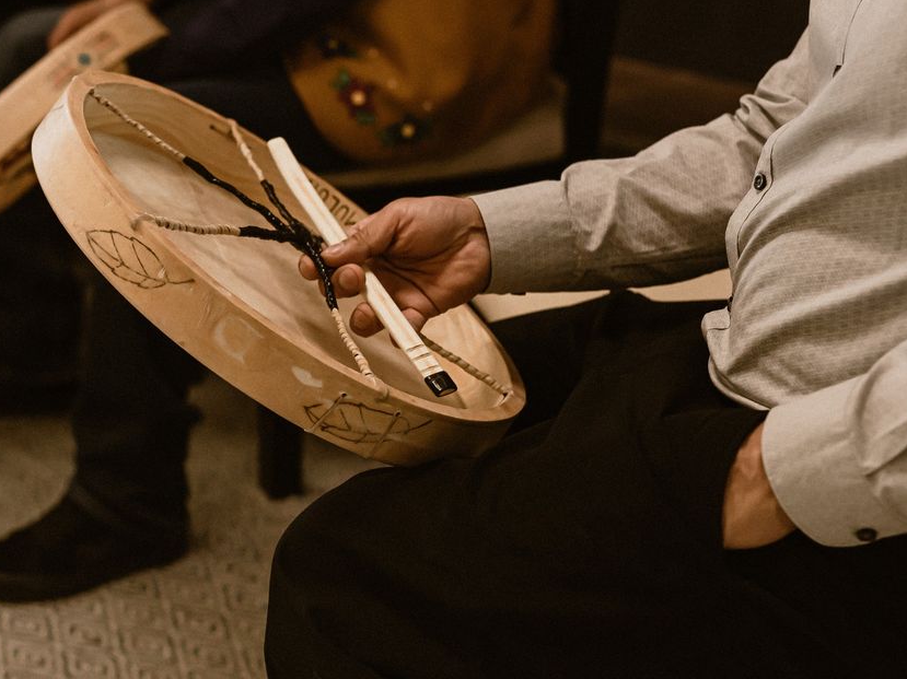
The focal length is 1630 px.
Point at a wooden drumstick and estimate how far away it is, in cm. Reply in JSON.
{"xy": [372, 283], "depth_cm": 113.1}
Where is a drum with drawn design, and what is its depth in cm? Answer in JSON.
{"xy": [248, 277], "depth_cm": 113.2}
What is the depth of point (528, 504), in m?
1.026
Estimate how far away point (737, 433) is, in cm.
99.1
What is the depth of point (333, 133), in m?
1.599
